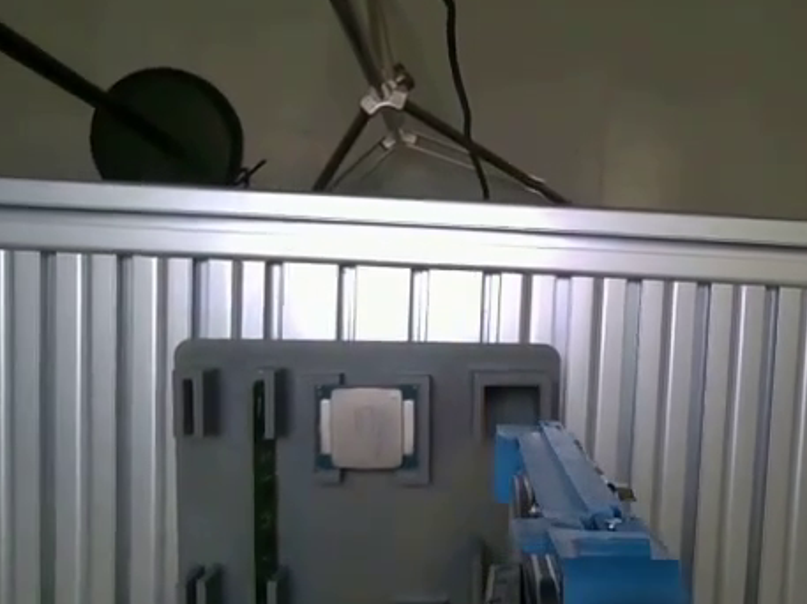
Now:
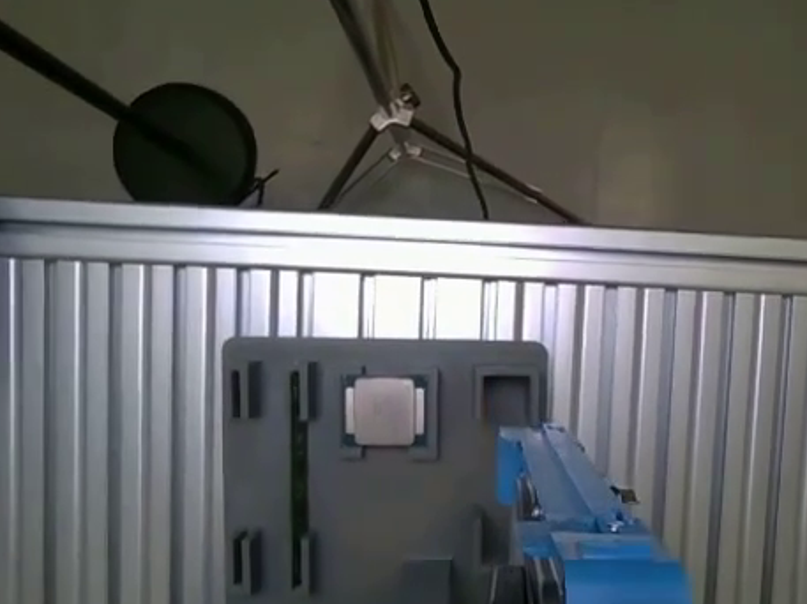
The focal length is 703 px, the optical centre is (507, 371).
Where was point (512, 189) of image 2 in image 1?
[513, 179]
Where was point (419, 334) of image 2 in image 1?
[408, 336]
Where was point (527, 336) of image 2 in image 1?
[535, 338]
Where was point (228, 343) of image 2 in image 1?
[182, 347]
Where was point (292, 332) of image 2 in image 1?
[258, 334]
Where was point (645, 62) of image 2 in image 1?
[654, 47]
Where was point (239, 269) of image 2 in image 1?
[195, 259]
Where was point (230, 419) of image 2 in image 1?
[183, 437]
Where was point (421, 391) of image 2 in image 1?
[410, 403]
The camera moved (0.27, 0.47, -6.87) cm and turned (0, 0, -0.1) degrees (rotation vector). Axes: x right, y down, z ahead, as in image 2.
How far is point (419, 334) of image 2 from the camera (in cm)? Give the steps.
Same point in image 1: (408, 336)
Lens distortion: small
Corrected for the turn = (408, 336) rotated by (0, 0, 0.1) degrees = (408, 336)
Parallax in x = 408 - 419 = -11 px
Pixels from centre = 408 - 507 = -99 px
Depth = (focal length · move right - pixels from centre · move ahead) / parallax = (703 · 0.27 - (-99) · (-6.87)) / (-11) = (189.81 - 680.13) / (-11) = -490.32 / (-11) = 44.6 cm
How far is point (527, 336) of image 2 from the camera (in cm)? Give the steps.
Same point in image 1: (535, 338)
Lens distortion: small
Corrected for the turn = (535, 338) rotated by (0, 0, 0.1) degrees = (535, 338)
Parallax in x = 535 - 527 = 8 px, too small to triangulate
Estimated depth ≈ 45.9 cm
